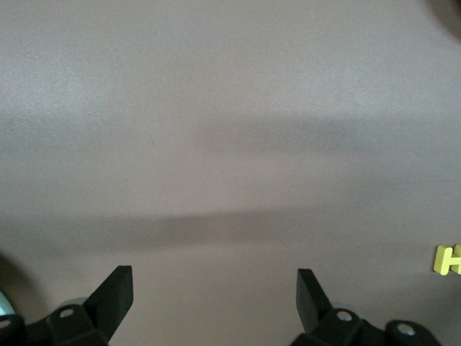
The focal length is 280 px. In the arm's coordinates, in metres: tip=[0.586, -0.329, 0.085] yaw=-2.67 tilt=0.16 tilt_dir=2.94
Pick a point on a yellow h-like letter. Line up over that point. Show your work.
Yellow h-like letter: at (447, 259)
Going straight down, the gripper lands at: (208, 226)
Error right in the picture ≈ 0.243 m
Error up in the picture ≈ -0.050 m
Picture right, in the arm's axes = (cos(yaw), sin(yaw)) = (cos(-2.67), sin(-2.67)) = (-0.891, -0.454)
Picture up, in the arm's axes = (-sin(yaw), cos(yaw)) = (0.454, -0.891)
Move = error right × picture right + error up × picture up = 0.243 × (-0.891, -0.454) + (-0.050) × (0.454, -0.891) = (-0.239, -0.066) m
Target = tip + move = (0.586, -0.329) + (-0.239, -0.066) = (0.347, -0.395) m
Length of the move = √((-0.239)² + (-0.066)²) = 0.248 m
Lined up to begin with (within 0.02 m)? 0.248 ≥ 0.02, so no
